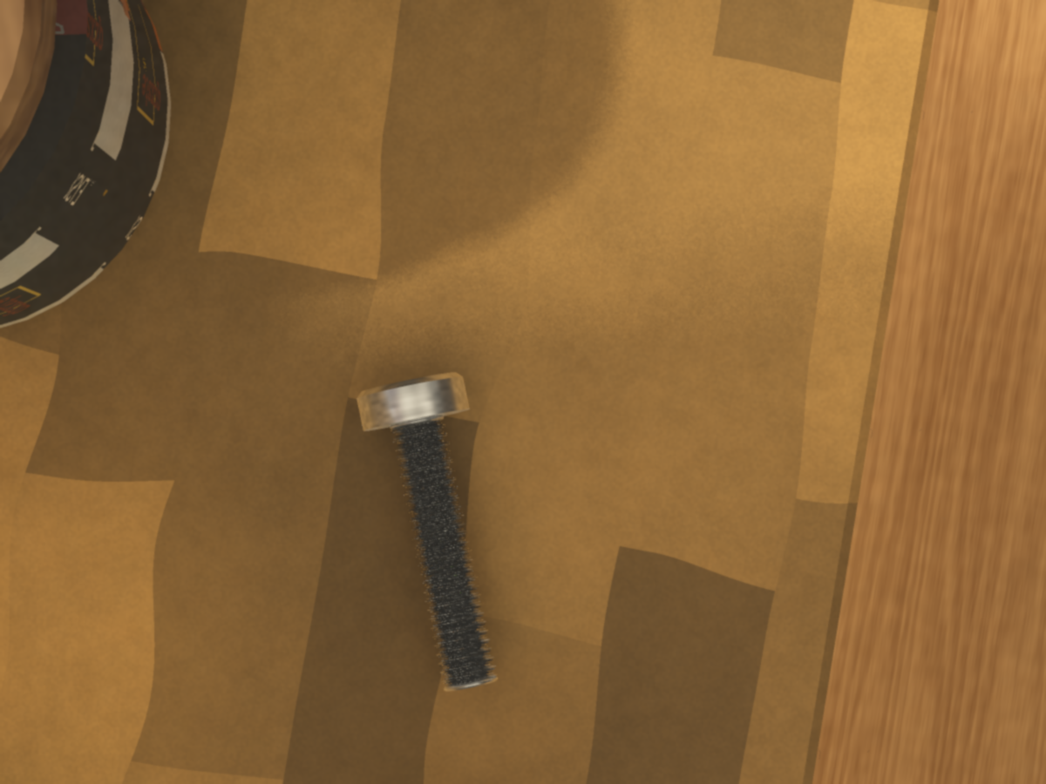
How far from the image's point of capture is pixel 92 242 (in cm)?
44.3

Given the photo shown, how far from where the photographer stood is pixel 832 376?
1.554ft

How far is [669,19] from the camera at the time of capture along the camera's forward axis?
18.74 inches

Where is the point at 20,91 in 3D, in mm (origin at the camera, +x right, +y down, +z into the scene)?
(-69, -41, 360)

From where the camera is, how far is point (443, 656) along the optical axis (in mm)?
460

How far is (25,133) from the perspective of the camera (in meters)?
0.372

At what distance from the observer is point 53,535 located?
0.472 metres

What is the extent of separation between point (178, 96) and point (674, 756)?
14.8cm

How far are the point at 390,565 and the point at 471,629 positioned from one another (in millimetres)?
22

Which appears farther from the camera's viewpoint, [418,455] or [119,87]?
[418,455]

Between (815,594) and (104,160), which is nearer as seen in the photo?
(104,160)

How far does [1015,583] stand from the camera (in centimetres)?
142.0

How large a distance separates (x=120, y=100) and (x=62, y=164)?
0.096 ft

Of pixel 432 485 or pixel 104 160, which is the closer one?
pixel 104 160

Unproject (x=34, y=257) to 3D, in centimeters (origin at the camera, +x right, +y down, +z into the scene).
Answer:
(-7.7, -2.1, 41.6)

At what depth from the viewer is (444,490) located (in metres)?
0.461
